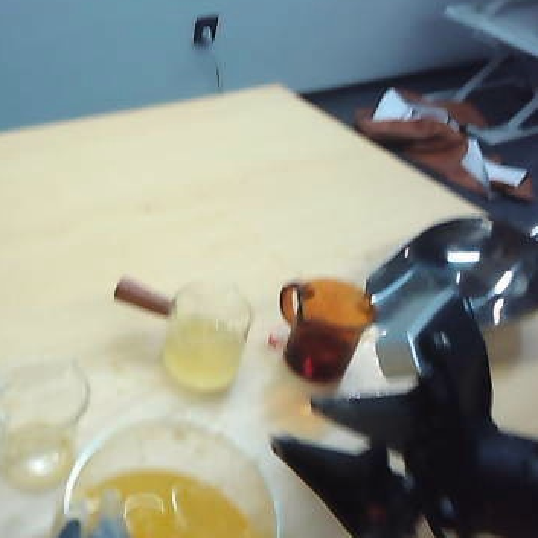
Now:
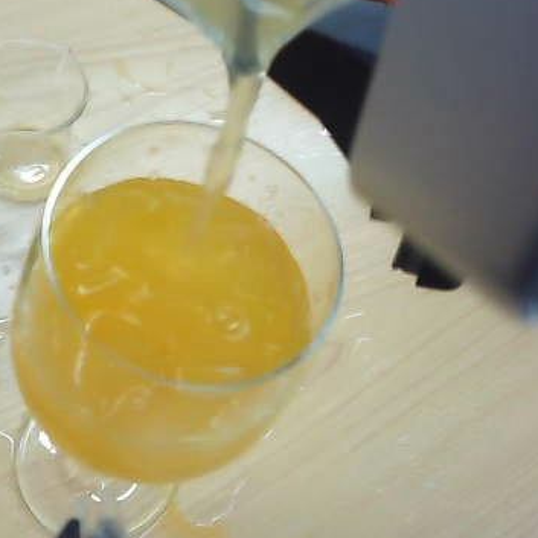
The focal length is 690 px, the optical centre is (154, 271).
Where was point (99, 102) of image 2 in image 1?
[100, 398]
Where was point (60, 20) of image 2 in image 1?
[65, 335]
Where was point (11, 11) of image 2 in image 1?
[25, 331]
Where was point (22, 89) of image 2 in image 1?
[34, 393]
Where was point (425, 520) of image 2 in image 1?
out of view
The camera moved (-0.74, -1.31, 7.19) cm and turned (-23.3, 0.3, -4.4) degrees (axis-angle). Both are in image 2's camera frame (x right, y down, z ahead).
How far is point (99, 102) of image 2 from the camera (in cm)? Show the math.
Same point in image 1: (100, 398)
Lens distortion: small
With the camera's turn undone = (100, 398) rotated by (23.3, -0.3, 4.4) degrees = (97, 109)
Shift in y = 109 - 102 = 7 px, too small to triangulate
Estimated depth: about 41.7 cm
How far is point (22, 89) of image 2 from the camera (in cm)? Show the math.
Same point in image 1: (34, 393)
Lens distortion: small
With the camera's turn undone = (34, 393) rotated by (23.3, -0.3, 4.4) degrees = (30, 98)
Shift in y = 98 - 89 = 9 px, too small to triangulate
Estimated depth: about 41.2 cm
